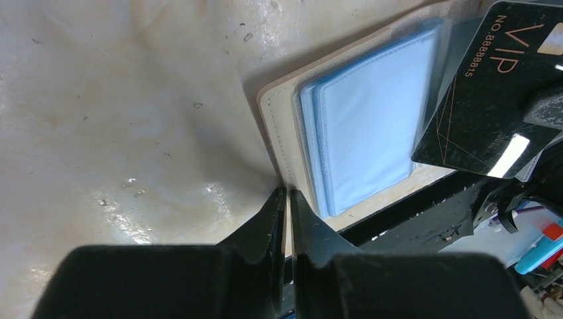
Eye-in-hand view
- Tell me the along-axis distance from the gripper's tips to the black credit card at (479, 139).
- 0.6 inches.
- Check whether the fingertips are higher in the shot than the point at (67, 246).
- Yes.
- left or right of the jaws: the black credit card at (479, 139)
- Right!
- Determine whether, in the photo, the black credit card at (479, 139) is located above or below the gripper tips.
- Above.
